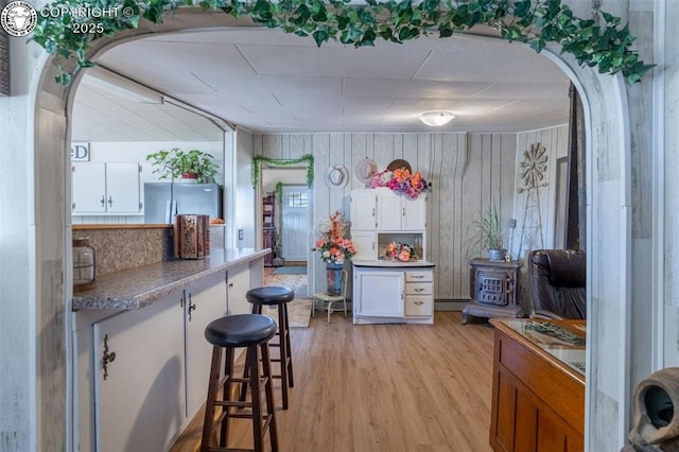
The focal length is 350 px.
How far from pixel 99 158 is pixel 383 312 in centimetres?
455

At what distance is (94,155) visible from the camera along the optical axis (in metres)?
5.06

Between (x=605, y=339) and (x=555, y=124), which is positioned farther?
(x=555, y=124)

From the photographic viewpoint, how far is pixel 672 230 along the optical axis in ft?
3.36

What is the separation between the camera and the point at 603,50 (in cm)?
102

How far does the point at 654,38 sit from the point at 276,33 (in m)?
1.61

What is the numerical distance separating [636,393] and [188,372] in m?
2.04

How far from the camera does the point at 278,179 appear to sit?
9.12 meters

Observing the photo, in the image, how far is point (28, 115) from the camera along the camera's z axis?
1.07 metres

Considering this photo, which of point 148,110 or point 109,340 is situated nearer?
point 109,340

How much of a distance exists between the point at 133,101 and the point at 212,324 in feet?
8.15

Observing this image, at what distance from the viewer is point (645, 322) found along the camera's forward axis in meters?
1.05

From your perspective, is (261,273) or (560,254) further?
(261,273)

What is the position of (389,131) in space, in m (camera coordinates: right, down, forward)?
(0.65, -1.23, 4.56)

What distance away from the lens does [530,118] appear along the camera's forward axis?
3.87 metres

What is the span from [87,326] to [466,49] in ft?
7.74

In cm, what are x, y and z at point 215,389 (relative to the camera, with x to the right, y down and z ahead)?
(-61, 81, 174)

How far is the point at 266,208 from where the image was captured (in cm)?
908

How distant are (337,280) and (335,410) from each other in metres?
2.16

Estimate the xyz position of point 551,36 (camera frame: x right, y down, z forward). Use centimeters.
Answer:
(62, -55, 103)

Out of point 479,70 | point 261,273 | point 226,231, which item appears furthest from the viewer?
point 226,231

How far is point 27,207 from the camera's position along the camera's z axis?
42.5 inches

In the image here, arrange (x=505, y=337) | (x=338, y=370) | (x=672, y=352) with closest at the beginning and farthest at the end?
(x=672, y=352)
(x=505, y=337)
(x=338, y=370)
